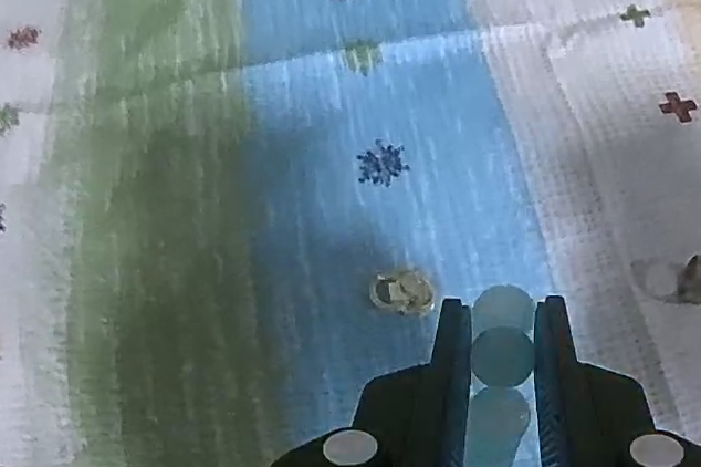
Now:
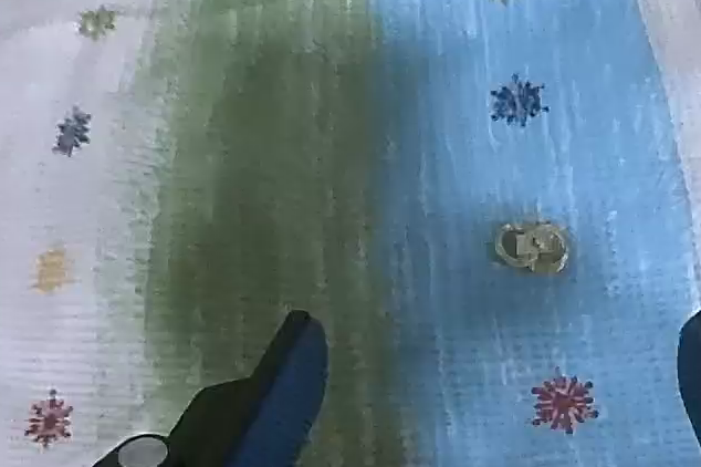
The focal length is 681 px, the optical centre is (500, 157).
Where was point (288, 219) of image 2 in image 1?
[184, 286]
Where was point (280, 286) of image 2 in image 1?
[182, 346]
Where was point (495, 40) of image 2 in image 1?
[358, 109]
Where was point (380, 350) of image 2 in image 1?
[276, 395]
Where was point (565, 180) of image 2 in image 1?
[428, 230]
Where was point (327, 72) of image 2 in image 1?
[210, 152]
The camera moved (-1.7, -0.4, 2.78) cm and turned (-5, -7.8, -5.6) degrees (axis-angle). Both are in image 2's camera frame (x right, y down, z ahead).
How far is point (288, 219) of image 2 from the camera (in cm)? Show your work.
In image 1: (184, 286)
Lens distortion: too large to triangulate
Estimated depth ~ 23.4 cm
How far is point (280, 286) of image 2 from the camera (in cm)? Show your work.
In image 1: (182, 346)
Lens distortion: too large to triangulate
Estimated depth ~ 22.3 cm
